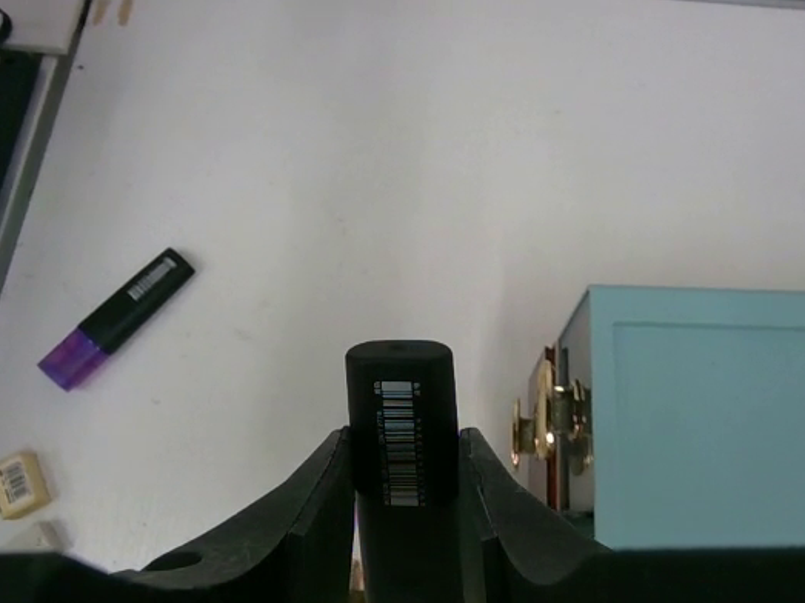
Prompt: The purple highlighter @ (114,322) — how wide is it in reality? Answer in a sentence.
Response: Side to side, the width of the purple highlighter @ (114,322) is about 0.025 m.

Prompt: ok so the purple highlighter @ (114,322) and the marker @ (399,380), which one is further away from the camera in this shot
Answer in a sentence.
Response: For the purple highlighter @ (114,322) versus the marker @ (399,380), the deeper object is the purple highlighter.

Prompt: what length is the purple highlighter @ (114,322)
Answer in a sentence.
Response: End to end, the purple highlighter @ (114,322) spans about 0.104 m.

